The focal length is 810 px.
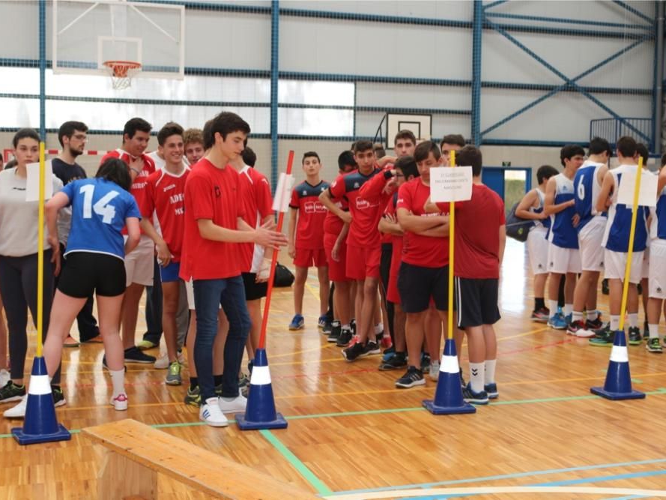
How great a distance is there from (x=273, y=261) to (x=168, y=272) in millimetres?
1420

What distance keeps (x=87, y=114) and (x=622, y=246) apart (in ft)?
48.0

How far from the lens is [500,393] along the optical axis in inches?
230

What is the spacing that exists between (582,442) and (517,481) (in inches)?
33.3

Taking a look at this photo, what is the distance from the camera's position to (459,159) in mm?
5374

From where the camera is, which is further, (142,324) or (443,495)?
(142,324)

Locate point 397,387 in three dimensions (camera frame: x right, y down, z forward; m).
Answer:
(0.47, 1.00, 5.89)

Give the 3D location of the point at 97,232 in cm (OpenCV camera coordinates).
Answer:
(-145, -11, 500)

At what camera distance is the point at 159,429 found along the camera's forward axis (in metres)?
4.81

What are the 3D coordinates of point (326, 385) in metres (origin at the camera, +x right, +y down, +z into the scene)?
(-0.05, 1.00, 5.99)

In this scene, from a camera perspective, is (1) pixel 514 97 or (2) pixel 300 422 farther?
(1) pixel 514 97

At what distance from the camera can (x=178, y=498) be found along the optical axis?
3.75 meters

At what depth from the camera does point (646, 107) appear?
23247 millimetres

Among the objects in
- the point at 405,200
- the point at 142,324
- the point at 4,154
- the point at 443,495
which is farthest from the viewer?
the point at 4,154

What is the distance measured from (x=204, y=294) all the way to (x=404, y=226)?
157 centimetres

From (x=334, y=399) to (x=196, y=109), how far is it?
1521 centimetres

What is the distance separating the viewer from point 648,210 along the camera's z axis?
7.59 m

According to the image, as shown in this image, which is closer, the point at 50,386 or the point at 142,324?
the point at 50,386

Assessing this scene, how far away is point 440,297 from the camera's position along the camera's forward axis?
568cm

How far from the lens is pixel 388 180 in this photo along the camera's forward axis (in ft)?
21.6

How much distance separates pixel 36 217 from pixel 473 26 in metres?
18.4

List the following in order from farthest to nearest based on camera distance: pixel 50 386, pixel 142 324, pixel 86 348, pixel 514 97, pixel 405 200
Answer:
pixel 514 97 > pixel 142 324 > pixel 86 348 > pixel 405 200 > pixel 50 386

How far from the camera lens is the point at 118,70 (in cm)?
1708
